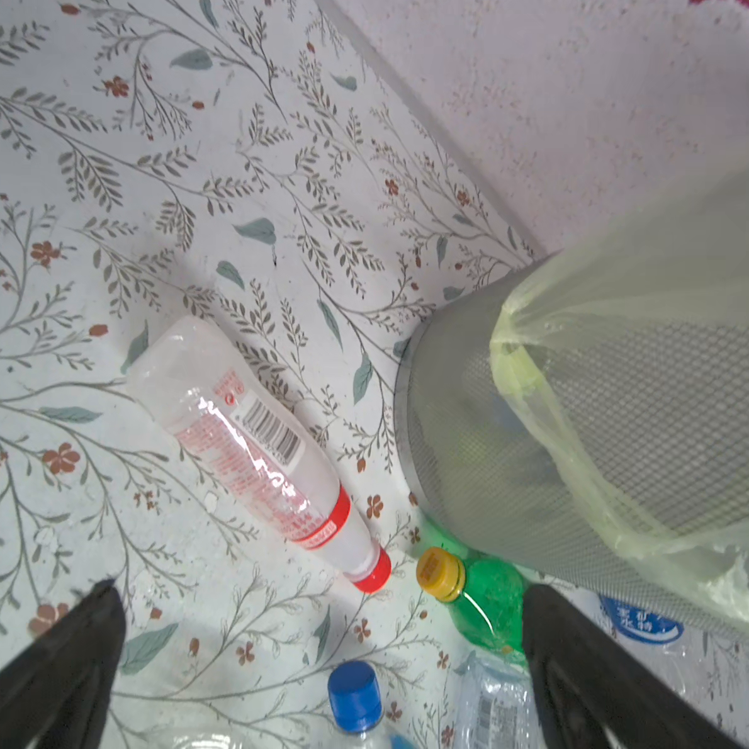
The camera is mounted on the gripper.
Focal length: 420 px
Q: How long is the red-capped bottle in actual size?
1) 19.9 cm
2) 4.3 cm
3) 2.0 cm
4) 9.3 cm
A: 1
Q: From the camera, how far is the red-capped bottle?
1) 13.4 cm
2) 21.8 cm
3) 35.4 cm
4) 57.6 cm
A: 2
